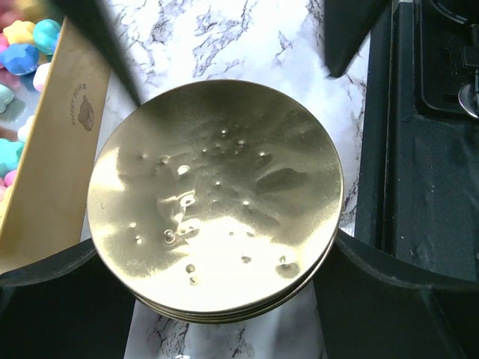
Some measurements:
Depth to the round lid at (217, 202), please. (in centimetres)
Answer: 8.8cm
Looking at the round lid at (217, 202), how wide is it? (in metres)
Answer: 0.077m
